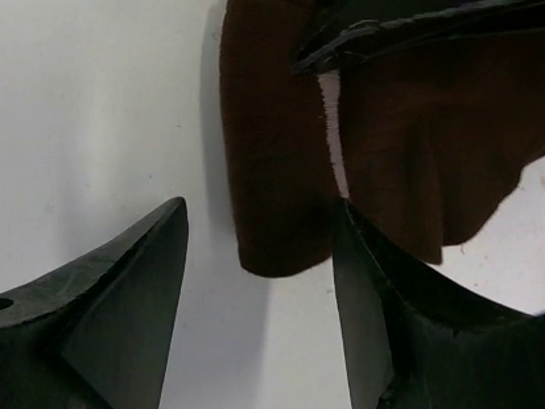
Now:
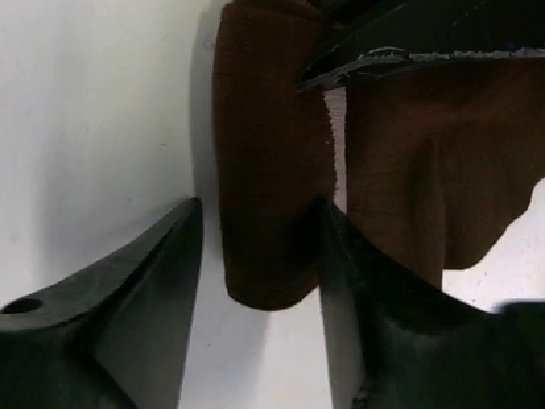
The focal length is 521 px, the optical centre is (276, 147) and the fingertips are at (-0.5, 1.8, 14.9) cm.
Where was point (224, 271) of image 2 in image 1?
[238, 243]
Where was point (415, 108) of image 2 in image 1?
[404, 90]
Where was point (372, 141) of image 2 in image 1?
[366, 120]
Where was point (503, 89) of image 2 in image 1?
[487, 73]
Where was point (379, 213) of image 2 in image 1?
[378, 189]
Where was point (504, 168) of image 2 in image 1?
[493, 148]
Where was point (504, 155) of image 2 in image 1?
[493, 136]
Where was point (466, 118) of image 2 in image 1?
[453, 99]
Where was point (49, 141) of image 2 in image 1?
[78, 122]
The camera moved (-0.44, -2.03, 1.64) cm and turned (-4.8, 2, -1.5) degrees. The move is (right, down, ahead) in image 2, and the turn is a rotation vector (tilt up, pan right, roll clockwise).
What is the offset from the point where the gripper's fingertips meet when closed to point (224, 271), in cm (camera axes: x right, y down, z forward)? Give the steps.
Same point in image 1: (238, 243)
Lens distortion: small
Without the rotation = (238, 243) rotated by (4.8, -2, 1.5) degrees = (218, 197)
Shift in y = 197 - 271 = -74 px
Pixels from centre = 197 - 147 = 50 px
Depth = (focal length · move down - pixels from centre · move ahead) / shift = (521 · (-2.03) - 50 · 1.64) / (-74) = (-1057.63 - 82) / (-74) = -1139.63 / (-74) = 15.4 cm
Right of the camera = (x - centre x) · depth / focal length = (224 - 276) · 15.4 / 521 = -1.5 cm
Down from the camera = (y - centre y) · depth / focal length = (271 - 147) · 15.4 / 521 = 3.7 cm
From the fingertips = (right, down, depth) - fingertips = (-1.5, 3.7, 15.4) - (-0.5, 1.8, 14.9) = (-1.0, 1.9, 0.5) cm
Would closing now pinch that exact spot? maybe
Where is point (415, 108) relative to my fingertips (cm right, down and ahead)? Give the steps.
Same point in image 1: (404, 90)
Lens distortion: small
Without the rotation = (404, 90) rotated by (4.8, -2, 1.5) degrees = (388, 49)
Shift in y = 49 - 108 = -59 px
Pixels from centre = 49 - 147 = -98 px
Depth = (focal length · move down - pixels from centre · move ahead) / shift = (521 · (-2.03) - (-98) · 1.64) / (-59) = (-1057.63 - (-160.72)) / (-59) = -896.91 / (-59) = 15.2 cm
Right of the camera = (x - centre x) · depth / focal length = (415 - 276) · 15.2 / 521 = 4.1 cm
Down from the camera = (y - centre y) · depth / focal length = (108 - 147) · 15.2 / 521 = -1.1 cm
From the fingertips = (right, down, depth) - fingertips = (4.1, -1.1, 15.2) - (-0.5, 1.8, 14.9) = (4.6, -2.9, 0.3) cm
Would closing now pinch that exact spot? no
